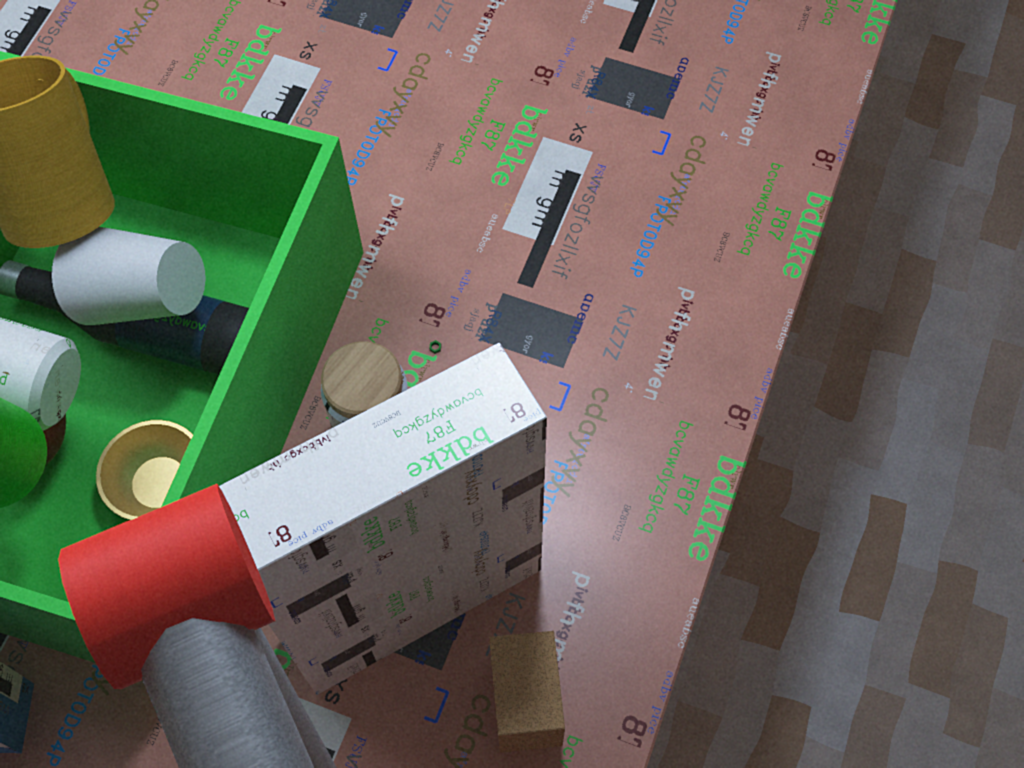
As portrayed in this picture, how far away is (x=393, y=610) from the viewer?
0.909m

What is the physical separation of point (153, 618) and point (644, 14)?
2.989 ft

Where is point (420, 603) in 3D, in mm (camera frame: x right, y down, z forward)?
(-65, 156, 929)

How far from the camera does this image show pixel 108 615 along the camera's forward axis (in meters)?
0.507

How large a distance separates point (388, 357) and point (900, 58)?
1.324 meters

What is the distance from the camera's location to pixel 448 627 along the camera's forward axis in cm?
100.6

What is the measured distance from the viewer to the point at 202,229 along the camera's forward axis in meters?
1.157

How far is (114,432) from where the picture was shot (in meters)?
1.075

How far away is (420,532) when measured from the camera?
80.5 centimetres

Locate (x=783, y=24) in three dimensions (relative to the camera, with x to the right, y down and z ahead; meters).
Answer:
(0.259, -0.343, 1.252)

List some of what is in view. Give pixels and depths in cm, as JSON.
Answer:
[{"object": "mug", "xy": [47, 156], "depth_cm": 93.8}]

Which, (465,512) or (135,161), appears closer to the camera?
(465,512)

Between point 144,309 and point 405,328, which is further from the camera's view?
point 405,328

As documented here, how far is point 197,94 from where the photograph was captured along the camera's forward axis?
1.223 m

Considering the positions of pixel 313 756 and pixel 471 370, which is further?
pixel 471 370

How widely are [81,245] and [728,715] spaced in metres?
0.980

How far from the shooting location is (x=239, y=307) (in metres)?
1.065

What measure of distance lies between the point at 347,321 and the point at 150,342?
164 millimetres
